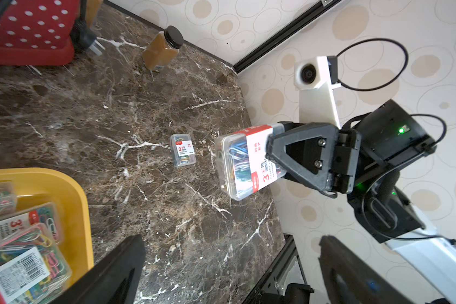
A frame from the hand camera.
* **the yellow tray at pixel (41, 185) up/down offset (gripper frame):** down 6.0 cm
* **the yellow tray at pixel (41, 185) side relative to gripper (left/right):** left
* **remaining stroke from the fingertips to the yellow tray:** 11.6 cm
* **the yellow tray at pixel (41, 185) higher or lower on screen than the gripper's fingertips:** higher
